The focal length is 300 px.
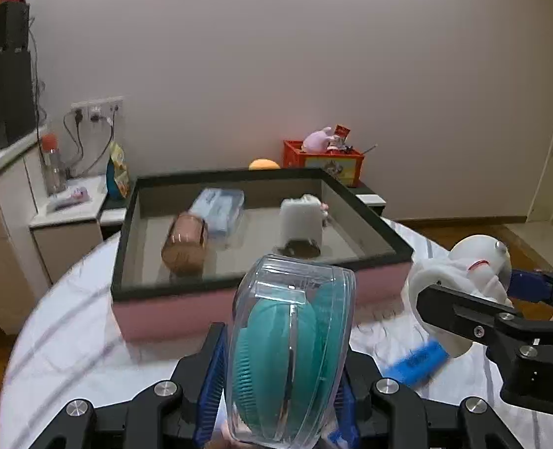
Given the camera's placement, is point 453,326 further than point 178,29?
No

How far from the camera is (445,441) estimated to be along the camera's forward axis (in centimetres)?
5.8

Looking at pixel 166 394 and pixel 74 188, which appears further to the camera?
pixel 74 188

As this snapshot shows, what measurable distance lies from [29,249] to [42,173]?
1.099ft

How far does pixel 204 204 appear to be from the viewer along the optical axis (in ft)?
1.23

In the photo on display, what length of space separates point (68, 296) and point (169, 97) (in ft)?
3.70

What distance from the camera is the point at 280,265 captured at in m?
0.10

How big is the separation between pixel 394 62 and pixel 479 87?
76.0 centimetres

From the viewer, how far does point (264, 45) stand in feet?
3.83

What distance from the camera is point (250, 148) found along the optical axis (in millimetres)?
1390

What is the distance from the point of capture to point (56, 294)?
256mm

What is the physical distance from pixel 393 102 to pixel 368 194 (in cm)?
58.4

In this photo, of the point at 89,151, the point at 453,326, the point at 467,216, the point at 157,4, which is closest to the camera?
the point at 453,326

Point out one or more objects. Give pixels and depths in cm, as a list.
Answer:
- bed (82, 346): 20.9 cm
- pink tray (260, 242): 37.1 cm

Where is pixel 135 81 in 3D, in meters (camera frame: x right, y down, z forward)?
(-0.586, -0.613, 1.084)

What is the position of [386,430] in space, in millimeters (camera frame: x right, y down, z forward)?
(29, 52, 61)

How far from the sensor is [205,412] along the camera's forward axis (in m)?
0.07

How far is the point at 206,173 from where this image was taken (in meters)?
0.42
